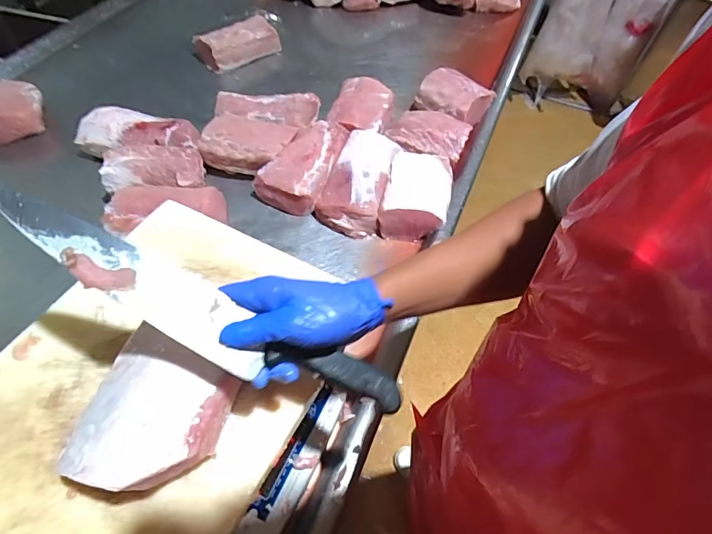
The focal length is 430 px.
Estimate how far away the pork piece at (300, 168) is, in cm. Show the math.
Edge pixels: (324, 120), (281, 211)
Real size: about 19.5 cm
Apparent size = sqrt((324 - 281)^2 + (211 - 120)^2) = 101 px
Distance = focal length * real size / apparent size = 430 * 19.5 / 101 = 83.0 cm
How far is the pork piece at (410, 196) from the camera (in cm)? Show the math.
Edge pixels: (412, 152), (412, 241)
Real size: about 16.8 cm
Apparent size = 241 - 152 = 89 px
Distance = focal length * real size / apparent size = 430 * 16.8 / 89 = 81.2 cm
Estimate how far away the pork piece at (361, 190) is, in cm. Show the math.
Edge pixels: (385, 135), (338, 232)
Real size: about 20.3 cm
Apparent size = sqrt((385 - 338)^2 + (232 - 135)^2) = 108 px
Distance = focal length * real size / apparent size = 430 * 20.3 / 108 = 80.8 cm
